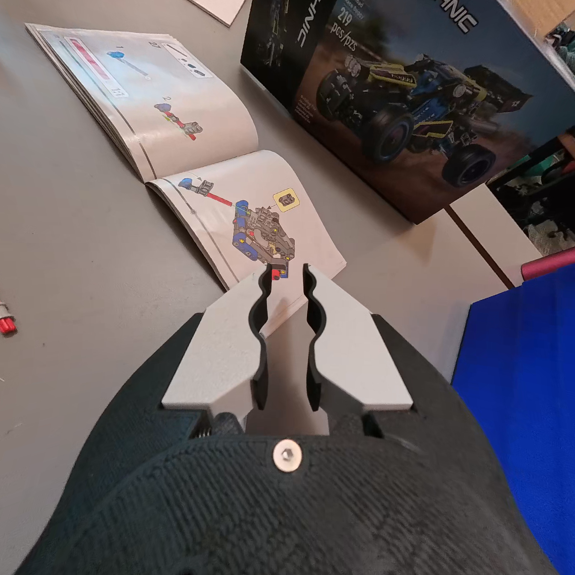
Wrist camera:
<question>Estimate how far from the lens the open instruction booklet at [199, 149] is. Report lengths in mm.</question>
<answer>178 millimeters</answer>
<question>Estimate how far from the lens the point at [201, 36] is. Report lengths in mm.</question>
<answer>239 millimeters</answer>
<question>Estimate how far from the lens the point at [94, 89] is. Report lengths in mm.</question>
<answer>157 millimeters</answer>
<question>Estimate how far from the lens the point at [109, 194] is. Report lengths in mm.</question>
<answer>152 millimeters</answer>
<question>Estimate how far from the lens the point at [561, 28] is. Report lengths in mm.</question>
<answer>1047 millimeters</answer>
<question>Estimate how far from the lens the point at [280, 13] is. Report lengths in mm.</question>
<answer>201 millimeters</answer>
